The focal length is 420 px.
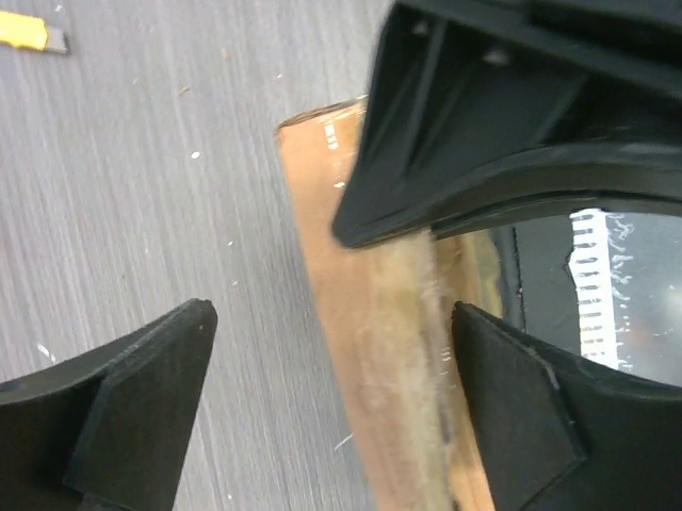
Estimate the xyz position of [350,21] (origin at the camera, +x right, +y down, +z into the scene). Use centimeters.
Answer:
(0.6, -18.7, 32.8)

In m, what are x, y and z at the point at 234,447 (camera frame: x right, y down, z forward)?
(-0.098, 0.174, 0.382)

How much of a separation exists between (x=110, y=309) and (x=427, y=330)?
1.145 feet

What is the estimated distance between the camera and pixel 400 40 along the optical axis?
4.74 inches

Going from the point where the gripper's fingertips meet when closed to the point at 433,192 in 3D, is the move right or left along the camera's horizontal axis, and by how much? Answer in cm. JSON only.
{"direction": "right", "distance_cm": 2.9}

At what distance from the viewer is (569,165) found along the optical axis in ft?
0.248

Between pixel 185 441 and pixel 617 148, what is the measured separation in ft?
0.427

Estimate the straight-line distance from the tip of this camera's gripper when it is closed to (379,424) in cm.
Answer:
4.4

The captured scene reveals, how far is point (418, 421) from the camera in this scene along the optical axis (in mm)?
134

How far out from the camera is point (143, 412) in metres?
0.097

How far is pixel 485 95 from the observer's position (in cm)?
10.4

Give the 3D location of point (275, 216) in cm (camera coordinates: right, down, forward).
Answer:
(-5.6, -3.5, 35.3)

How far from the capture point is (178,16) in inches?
13.52

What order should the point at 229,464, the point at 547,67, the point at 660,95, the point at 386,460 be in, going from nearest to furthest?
the point at 660,95
the point at 547,67
the point at 386,460
the point at 229,464

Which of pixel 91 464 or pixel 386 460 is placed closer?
pixel 91 464

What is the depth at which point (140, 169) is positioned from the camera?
0.363 meters

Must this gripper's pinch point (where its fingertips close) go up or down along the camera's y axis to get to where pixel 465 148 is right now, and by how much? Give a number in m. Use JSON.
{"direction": "up", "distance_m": 0.046}

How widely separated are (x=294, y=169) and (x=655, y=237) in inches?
11.85

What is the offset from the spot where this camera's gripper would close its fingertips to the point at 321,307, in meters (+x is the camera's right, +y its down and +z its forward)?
(-0.005, 0.001, 0.014)

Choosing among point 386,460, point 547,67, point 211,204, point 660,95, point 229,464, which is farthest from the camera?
point 229,464

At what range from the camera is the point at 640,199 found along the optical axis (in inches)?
3.55

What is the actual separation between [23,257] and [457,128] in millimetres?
428

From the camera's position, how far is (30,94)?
36.7cm

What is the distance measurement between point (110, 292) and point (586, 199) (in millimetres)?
392

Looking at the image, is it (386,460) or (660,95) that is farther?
(386,460)

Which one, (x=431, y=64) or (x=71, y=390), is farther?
(x=431, y=64)

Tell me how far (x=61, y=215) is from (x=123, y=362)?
36.0 cm
